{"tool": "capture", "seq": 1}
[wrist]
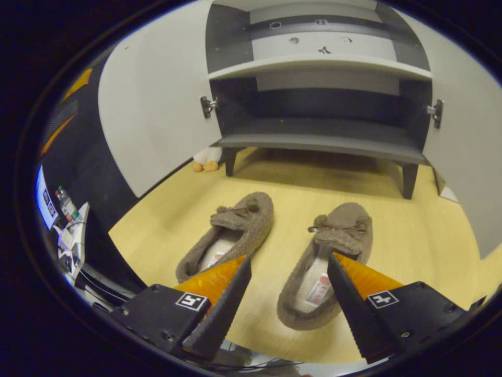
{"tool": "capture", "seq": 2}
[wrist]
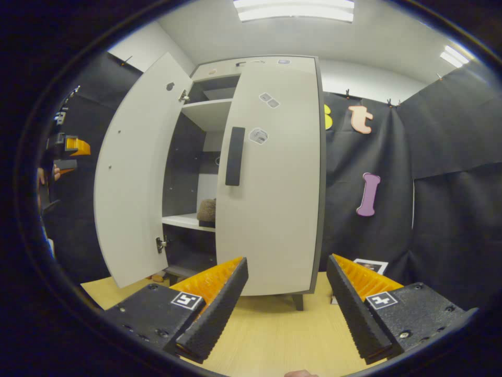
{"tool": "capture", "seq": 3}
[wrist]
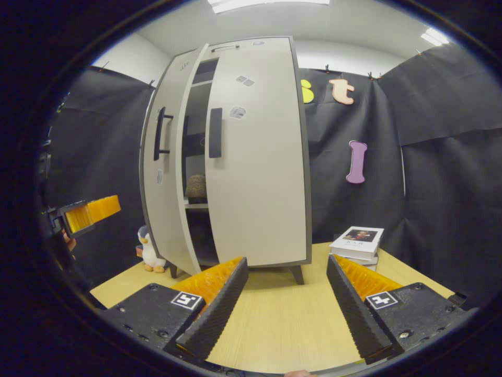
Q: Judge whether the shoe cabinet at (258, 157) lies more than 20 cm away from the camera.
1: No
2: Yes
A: 2
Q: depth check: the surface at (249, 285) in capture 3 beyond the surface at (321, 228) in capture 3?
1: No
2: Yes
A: 1
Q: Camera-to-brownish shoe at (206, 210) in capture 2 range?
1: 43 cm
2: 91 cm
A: 1
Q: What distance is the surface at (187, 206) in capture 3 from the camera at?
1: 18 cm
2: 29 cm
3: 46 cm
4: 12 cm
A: 3
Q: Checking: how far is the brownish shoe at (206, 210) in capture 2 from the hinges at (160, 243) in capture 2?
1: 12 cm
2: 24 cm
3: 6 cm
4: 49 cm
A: 2
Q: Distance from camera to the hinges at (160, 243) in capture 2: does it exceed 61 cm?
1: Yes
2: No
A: 2
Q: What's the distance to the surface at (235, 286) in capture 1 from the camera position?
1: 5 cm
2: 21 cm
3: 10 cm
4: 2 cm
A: 3
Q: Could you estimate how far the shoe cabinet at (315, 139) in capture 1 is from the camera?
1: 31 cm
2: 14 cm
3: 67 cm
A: 1
